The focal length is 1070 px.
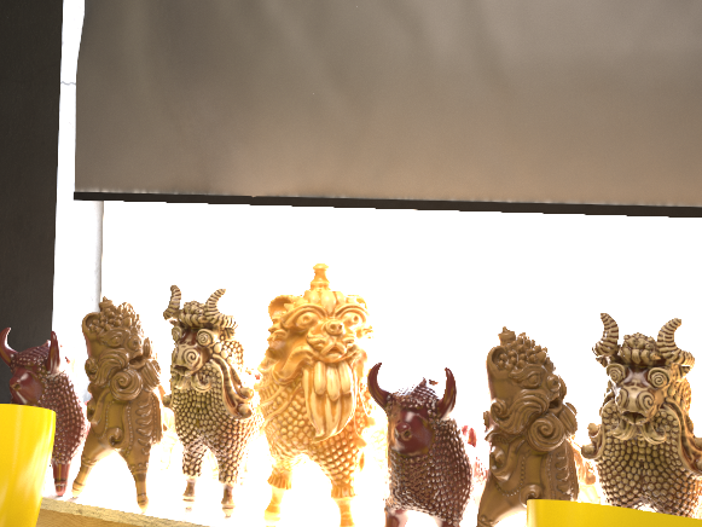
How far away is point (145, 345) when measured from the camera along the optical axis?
2.82 metres

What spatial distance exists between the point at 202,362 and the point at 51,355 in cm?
43

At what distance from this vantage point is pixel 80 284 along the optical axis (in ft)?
12.4

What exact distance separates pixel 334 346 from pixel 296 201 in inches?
34.6

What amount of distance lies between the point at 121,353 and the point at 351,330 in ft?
2.07

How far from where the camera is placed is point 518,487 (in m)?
2.42

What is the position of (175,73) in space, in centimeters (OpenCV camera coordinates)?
(-57, -62, 342)

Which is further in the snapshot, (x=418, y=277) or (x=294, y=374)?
(x=418, y=277)

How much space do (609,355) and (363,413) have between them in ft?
1.98

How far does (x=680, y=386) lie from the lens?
2.35m

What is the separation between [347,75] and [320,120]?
16 centimetres

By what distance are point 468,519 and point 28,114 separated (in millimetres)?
1995

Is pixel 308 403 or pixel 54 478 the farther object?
pixel 54 478

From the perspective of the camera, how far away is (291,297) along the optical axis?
8.49ft

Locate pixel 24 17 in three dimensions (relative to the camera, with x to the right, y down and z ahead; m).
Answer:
(-1.15, -0.86, 3.63)

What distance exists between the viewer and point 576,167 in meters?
2.97

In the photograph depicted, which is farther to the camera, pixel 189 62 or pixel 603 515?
pixel 189 62

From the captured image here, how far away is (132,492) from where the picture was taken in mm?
2966

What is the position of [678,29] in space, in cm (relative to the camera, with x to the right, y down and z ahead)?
(87, -62, 284)

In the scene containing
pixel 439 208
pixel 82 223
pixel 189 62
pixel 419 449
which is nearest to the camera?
pixel 419 449

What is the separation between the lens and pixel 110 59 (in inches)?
138

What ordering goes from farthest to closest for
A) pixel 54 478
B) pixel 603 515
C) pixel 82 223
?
1. pixel 82 223
2. pixel 54 478
3. pixel 603 515

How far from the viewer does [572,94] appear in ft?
9.69
